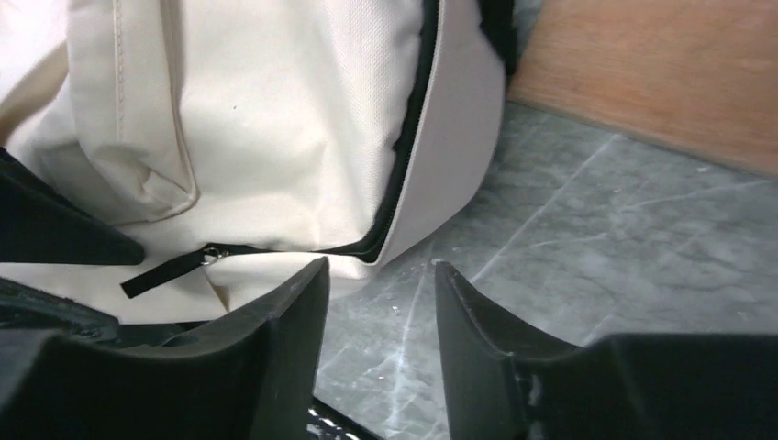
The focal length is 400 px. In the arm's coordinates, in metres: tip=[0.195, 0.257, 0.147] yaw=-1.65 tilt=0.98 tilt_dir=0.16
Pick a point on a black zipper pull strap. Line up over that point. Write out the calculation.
Black zipper pull strap: at (206, 256)
Spot straight below the gripper: (453, 257)
Gap right in the picture ≈ -0.124 m
Gap up in the picture ≈ 0.002 m
Picture right, in the arm's axes = (cos(yaw), sin(yaw)) = (cos(-1.65), sin(-1.65)) = (-0.079, -0.997)
Picture up, in the arm's axes = (-sin(yaw), cos(yaw)) = (0.997, -0.079)
Move = gap right × picture right + gap up × picture up = -0.124 × (-0.079, -0.997) + 0.002 × (0.997, -0.079) = (0.012, 0.123) m
Target = tip + move = (0.195, 0.257) + (0.012, 0.123) = (0.207, 0.380) m
Length of the move = √(0.012² + 0.123²) = 0.124 m
Lined up to begin with (within 0.02 m)? 0.124 ≥ 0.02, so no
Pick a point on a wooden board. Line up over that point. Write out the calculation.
Wooden board: at (655, 68)
Spot straight below the gripper: (453, 257)
Gap right in the picture ≈ 0.125 m
Gap up in the picture ≈ 0.113 m
Picture right, in the arm's axes = (cos(yaw), sin(yaw)) = (cos(-1.65), sin(-1.65)) = (-0.079, -0.997)
Picture up, in the arm's axes = (-sin(yaw), cos(yaw)) = (0.997, -0.079)
Move = gap right × picture right + gap up × picture up = 0.125 × (-0.079, -0.997) + 0.113 × (0.997, -0.079) = (0.103, -0.134) m
Target = tip + move = (0.195, 0.257) + (0.103, -0.134) = (0.298, 0.123) m
Length of the move = √(0.103² + (-0.134)²) = 0.169 m
Lined up to begin with (within 0.02 m)? 0.169 ≥ 0.02, so no
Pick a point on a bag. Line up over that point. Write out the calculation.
Bag: at (266, 132)
Spot straight below the gripper: (453, 257)
Gap right in the picture ≈ -0.074 m
Gap up in the picture ≈ 0.066 m
Picture right, in the arm's axes = (cos(yaw), sin(yaw)) = (cos(-1.65), sin(-1.65)) = (-0.079, -0.997)
Picture up, in the arm's axes = (-sin(yaw), cos(yaw)) = (0.997, -0.079)
Move = gap right × picture right + gap up × picture up = -0.074 × (-0.079, -0.997) + 0.066 × (0.997, -0.079) = (0.072, 0.069) m
Target = tip + move = (0.195, 0.257) + (0.072, 0.069) = (0.267, 0.326) m
Length of the move = √(0.072² + 0.069²) = 0.100 m
Lined up to begin with (within 0.02 m)? 0.100 ≥ 0.02, so no
